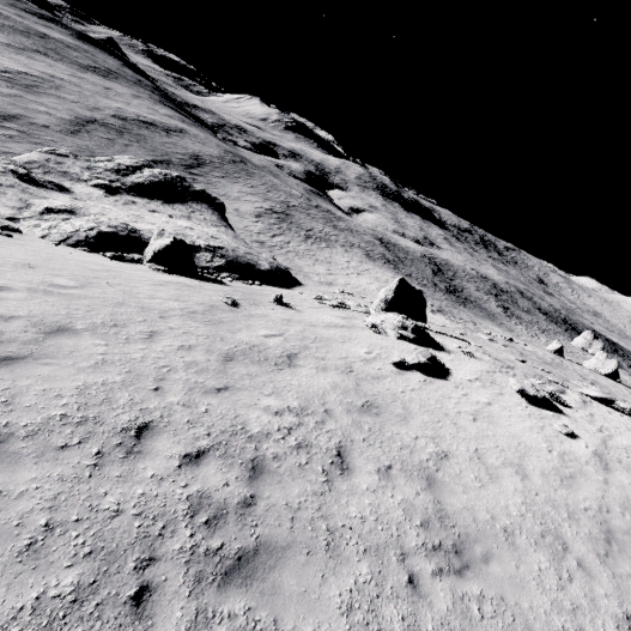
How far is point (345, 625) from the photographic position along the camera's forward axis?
211 inches

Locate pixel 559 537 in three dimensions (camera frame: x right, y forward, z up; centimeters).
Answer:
(520, 857, -470)

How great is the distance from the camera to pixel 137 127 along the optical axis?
237 ft

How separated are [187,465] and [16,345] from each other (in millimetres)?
4653

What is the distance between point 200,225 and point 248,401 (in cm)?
2990

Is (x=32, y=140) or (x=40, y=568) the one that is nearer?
(x=40, y=568)

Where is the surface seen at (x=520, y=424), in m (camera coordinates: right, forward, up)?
(6.42, 12.42, -3.39)

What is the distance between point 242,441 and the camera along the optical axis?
303 inches

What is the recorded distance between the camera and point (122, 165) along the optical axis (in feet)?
129

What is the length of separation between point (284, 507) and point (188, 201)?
3872 centimetres

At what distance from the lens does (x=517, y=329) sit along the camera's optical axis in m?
81.4

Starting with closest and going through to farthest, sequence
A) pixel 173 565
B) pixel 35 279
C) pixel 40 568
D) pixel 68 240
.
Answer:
pixel 40 568 → pixel 173 565 → pixel 35 279 → pixel 68 240

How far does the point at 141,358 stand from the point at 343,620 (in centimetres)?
655

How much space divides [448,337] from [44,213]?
25.0m

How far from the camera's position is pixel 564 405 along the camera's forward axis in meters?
15.3

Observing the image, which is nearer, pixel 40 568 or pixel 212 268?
pixel 40 568

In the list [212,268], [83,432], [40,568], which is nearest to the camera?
[40,568]

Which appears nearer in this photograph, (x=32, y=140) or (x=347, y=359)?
(x=347, y=359)

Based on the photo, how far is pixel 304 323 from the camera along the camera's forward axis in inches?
625

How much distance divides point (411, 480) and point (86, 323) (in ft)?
28.8

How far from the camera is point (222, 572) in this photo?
17.3 ft

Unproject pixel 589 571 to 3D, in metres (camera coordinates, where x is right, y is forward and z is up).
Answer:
(5.40, 7.98, -5.03)

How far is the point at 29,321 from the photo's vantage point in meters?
8.92
